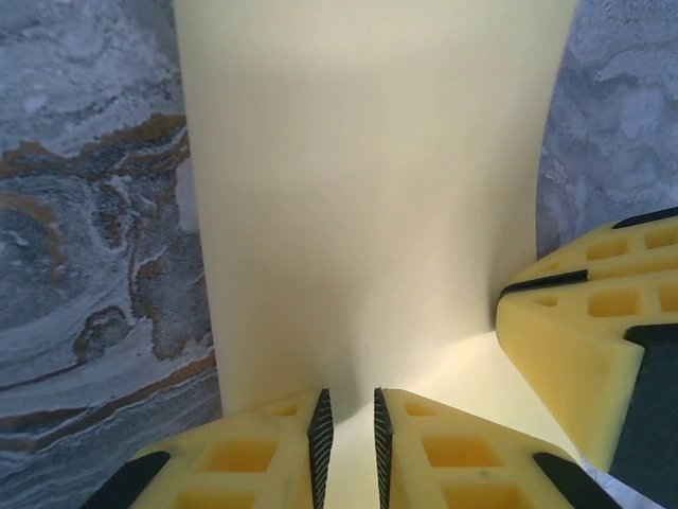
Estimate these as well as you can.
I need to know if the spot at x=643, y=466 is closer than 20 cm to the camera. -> Yes
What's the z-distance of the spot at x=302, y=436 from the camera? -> The distance from the camera to the spot at x=302, y=436 is 6.8 cm.
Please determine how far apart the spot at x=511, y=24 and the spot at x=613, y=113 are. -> The straight-line distance between the spot at x=511, y=24 and the spot at x=613, y=113 is 5.2 cm.
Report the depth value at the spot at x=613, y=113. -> From where the picture was taken, the spot at x=613, y=113 is about 12.6 cm away.
